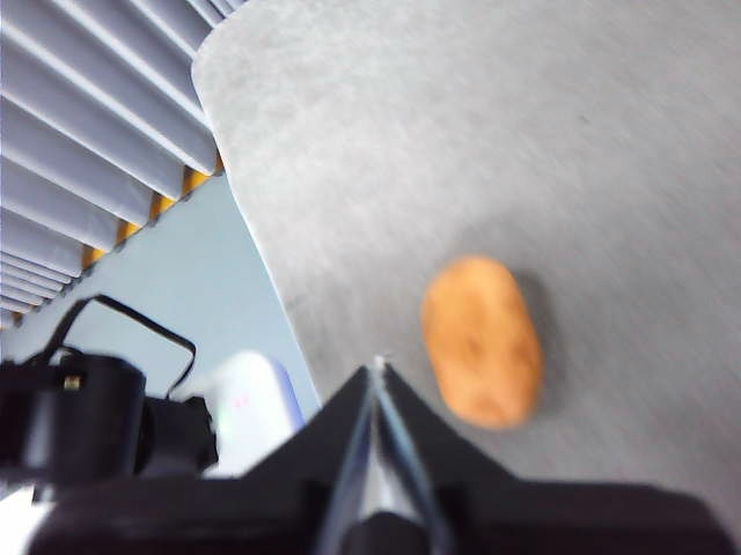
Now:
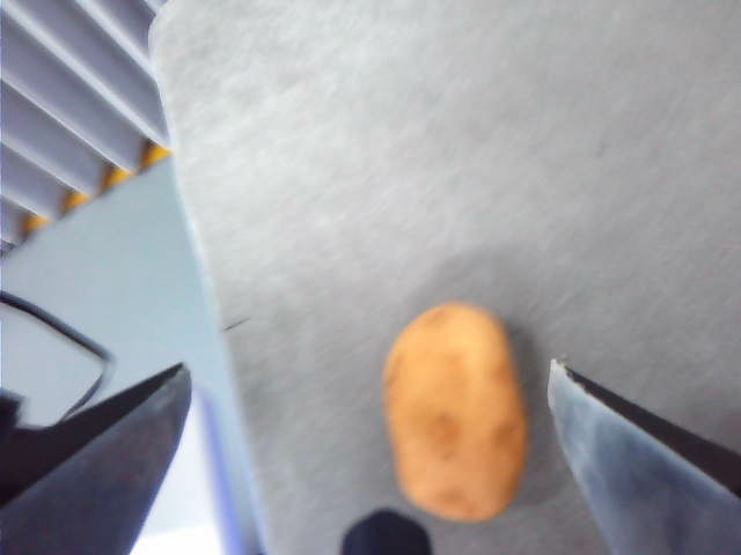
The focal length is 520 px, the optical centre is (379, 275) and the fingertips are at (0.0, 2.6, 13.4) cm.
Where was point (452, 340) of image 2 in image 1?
[470, 283]
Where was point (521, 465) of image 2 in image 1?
[537, 375]
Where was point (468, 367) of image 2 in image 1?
[485, 301]
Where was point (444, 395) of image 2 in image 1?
[468, 325]
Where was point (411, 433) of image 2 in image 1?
[447, 359]
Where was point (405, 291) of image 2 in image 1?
[432, 257]
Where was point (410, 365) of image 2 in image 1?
[439, 306]
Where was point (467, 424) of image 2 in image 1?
[489, 346]
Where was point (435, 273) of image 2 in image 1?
[455, 238]
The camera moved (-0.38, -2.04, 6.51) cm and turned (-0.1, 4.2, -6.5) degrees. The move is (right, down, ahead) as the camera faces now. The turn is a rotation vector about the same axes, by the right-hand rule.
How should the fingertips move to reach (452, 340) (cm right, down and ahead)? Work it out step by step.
In image 1: (470, 283)
Lens distortion: small
With the camera's turn undone = (470, 283) rotated by (0.1, -4.2, 6.5) degrees = (430, 290)
Shift in y = 290 - 340 = -50 px
Pixels from centre = 290 - 275 = 15 px
Depth = (focal length * move down - pixels from centre * move ahead) / shift = (520 * (-2.04) - 15 * 6.51) / (-50) = (-1060.8 - 97.65) / (-50) = -1158.45 / (-50) = 23.2 cm
Right of the camera = (x - centre x) * depth / focal length = (452 - 379) * 23.2 / 520 = 3.3 cm
Down from the camera = (y - centre y) * depth / focal length = (340 - 275) * 23.2 / 520 = 2.9 cm
From the fingertips = (right, down, depth) - fingertips = (3.3, 2.9, 23.2) - (0.0, 2.6, 13.4) = (3.3, 0.3, 9.8) cm
Between the fingers? no
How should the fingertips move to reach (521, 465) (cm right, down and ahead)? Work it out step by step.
In image 1: (537, 375)
Lens distortion: small
With the camera's turn undone = (537, 375) rotated by (0.1, -4.2, 6.5) degrees = (484, 387)
Shift in y = 387 - 465 = -78 px
Pixels from centre = 387 - 275 = 112 px
Depth = (focal length * move down - pixels from centre * move ahead) / shift = (520 * (-2.04) - 112 * 6.51) / (-78) = (-1060.8 - 729.12) / (-78) = -1789.92 / (-78) = 22.9 cm
Right of the camera = (x - centre x) * depth / focal length = (521 - 379) * 22.9 / 520 = 6.3 cm
Down from the camera = (y - centre y) * depth / focal length = (465 - 275) * 22.9 / 520 = 8.4 cm
From the fingertips = (right, down, depth) - fingertips = (6.3, 8.4, 22.9) - (0.0, 2.6, 13.4) = (6.3, 5.8, 9.5) cm
Between the fingers? no
